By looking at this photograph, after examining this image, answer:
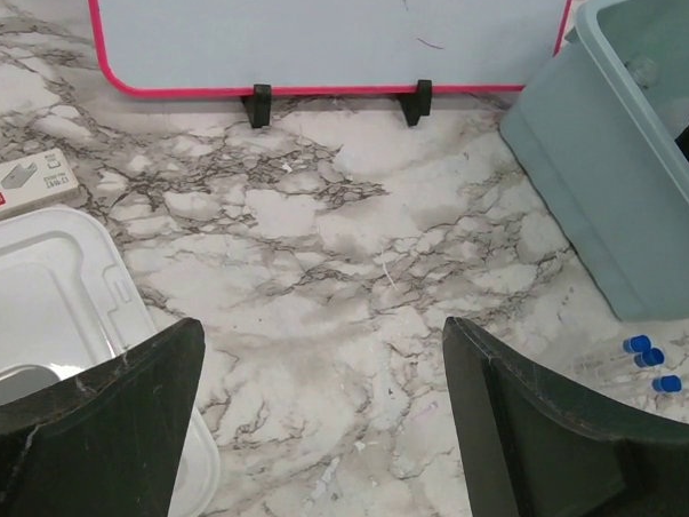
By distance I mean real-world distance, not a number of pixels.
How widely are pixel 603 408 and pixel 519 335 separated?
1.238 feet

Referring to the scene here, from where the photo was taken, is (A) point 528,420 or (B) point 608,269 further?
(B) point 608,269

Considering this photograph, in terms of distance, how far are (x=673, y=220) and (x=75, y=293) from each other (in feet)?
1.435

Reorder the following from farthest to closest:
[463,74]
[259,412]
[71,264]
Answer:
1. [463,74]
2. [259,412]
3. [71,264]

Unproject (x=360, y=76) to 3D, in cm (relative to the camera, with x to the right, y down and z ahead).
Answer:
(1.3, -15.4, 41.9)

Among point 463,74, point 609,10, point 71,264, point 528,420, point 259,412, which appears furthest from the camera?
point 463,74

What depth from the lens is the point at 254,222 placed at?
380mm

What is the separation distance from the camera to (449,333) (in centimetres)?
14.2

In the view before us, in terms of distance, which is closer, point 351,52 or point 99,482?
point 99,482

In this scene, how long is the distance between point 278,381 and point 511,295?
0.229 meters

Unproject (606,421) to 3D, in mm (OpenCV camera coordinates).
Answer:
(38, 24, 70)

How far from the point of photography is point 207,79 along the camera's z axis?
1.211 ft

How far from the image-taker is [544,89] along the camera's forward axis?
43.9 centimetres

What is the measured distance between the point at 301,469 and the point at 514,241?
0.935 feet

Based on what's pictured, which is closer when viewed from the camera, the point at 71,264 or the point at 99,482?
the point at 99,482

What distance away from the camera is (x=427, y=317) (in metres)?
0.409

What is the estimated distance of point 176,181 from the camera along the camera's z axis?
36.8cm

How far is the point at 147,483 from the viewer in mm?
105

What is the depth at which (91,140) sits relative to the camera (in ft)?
1.164

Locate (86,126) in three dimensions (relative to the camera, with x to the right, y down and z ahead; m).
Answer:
(-0.185, -0.095, 0.356)

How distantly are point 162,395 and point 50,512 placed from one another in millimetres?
43

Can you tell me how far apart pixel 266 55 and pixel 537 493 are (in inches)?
14.48

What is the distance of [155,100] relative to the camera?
38.2 centimetres
